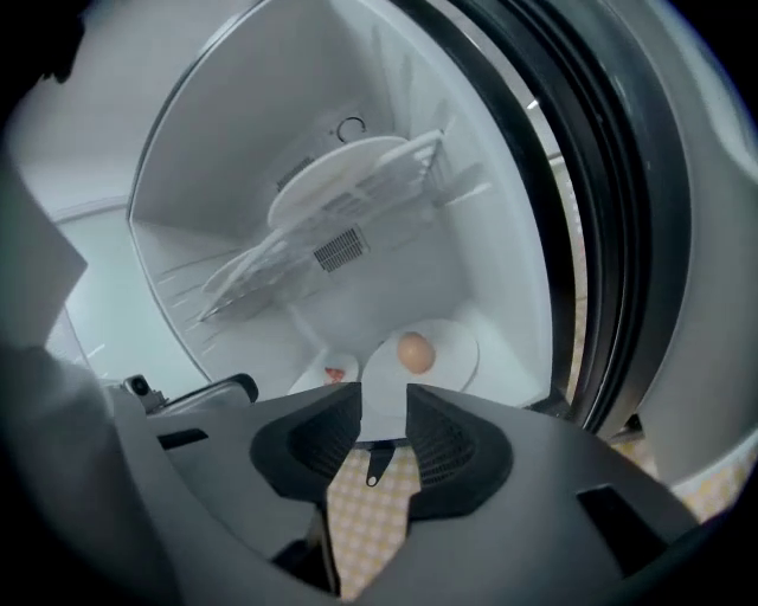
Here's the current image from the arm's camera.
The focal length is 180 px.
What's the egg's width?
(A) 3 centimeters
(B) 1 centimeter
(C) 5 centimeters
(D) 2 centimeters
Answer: (C)
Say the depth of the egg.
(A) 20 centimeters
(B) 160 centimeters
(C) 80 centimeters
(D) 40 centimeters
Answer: (A)
